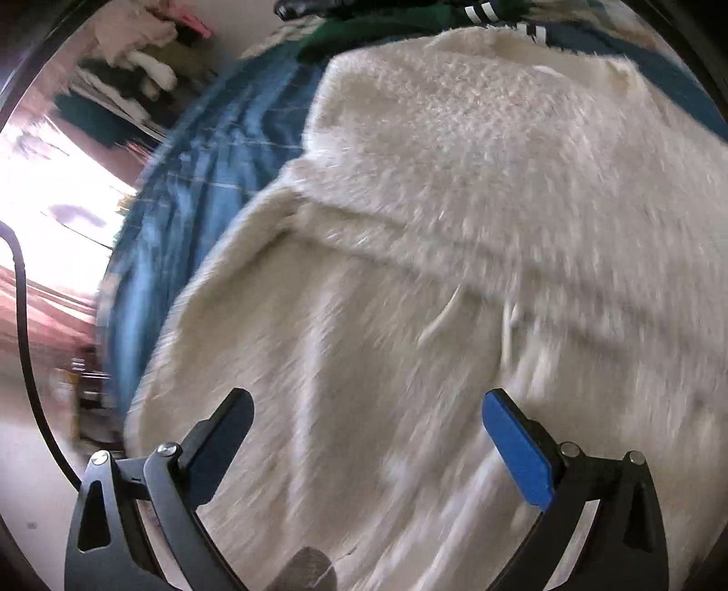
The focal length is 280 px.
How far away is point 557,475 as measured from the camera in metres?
0.055

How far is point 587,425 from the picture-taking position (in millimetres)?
120

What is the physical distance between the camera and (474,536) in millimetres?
110

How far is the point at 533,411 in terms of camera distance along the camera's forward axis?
0.436ft

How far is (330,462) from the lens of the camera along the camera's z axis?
0.155m
